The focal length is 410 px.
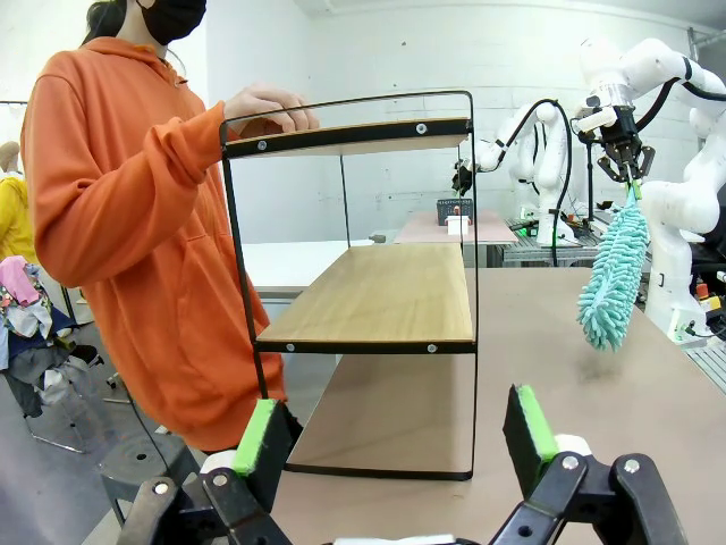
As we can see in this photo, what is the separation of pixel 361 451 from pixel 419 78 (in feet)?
11.08

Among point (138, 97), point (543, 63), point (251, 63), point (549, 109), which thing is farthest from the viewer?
point (543, 63)

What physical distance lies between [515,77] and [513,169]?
1.15 metres

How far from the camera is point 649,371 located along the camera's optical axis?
0.52 meters

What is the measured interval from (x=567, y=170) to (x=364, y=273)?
5.438ft

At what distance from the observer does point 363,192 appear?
11.659 ft

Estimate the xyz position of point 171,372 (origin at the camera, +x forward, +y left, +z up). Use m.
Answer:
(0.533, 0.287, -0.114)

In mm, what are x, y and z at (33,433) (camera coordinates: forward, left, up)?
(1559, 1813, -748)

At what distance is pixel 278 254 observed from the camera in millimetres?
1482

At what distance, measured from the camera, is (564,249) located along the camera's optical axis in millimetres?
1841

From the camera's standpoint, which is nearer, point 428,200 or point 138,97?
point 138,97

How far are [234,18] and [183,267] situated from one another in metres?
2.02

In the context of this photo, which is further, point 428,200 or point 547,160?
point 428,200

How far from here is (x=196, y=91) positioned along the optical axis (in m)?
1.69

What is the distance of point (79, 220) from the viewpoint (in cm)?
36.7

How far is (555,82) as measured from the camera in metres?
3.00

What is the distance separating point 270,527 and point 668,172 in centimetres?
426.6

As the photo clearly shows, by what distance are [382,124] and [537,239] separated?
6.064 ft

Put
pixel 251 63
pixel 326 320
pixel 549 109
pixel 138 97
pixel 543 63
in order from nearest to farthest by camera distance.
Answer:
pixel 326 320, pixel 138 97, pixel 549 109, pixel 251 63, pixel 543 63

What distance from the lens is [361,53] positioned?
310.4 cm

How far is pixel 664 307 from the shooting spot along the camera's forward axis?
823 millimetres

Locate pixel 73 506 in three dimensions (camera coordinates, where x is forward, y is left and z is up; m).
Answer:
(1.167, 1.201, -0.858)

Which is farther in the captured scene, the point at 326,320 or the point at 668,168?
the point at 668,168
